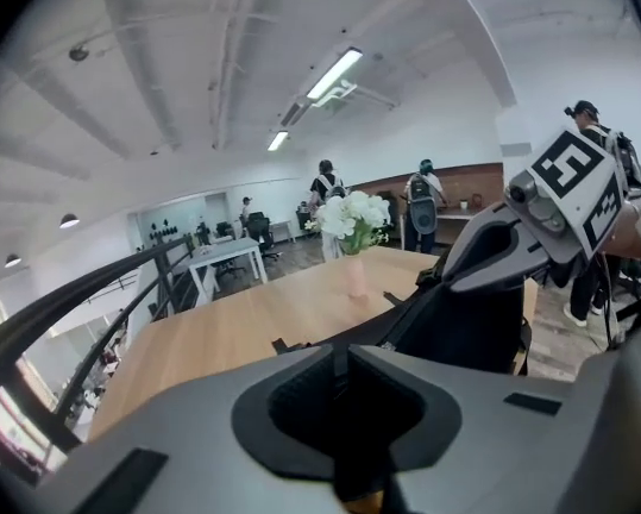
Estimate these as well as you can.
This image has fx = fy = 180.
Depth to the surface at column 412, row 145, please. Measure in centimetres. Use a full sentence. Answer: The estimated depth of the surface at column 412, row 145 from the camera is 262 centimetres.
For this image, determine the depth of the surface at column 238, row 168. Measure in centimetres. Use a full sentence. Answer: Relative to the camera, the surface at column 238, row 168 sits at a depth of 483 centimetres.
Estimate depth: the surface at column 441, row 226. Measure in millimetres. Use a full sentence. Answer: The camera sees the surface at column 441, row 226 at a depth of 2677 millimetres.
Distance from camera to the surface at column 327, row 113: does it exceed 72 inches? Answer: yep
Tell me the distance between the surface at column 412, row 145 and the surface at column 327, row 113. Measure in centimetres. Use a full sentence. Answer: The Euclidean distance from the surface at column 412, row 145 to the surface at column 327, row 113 measures 205 centimetres.
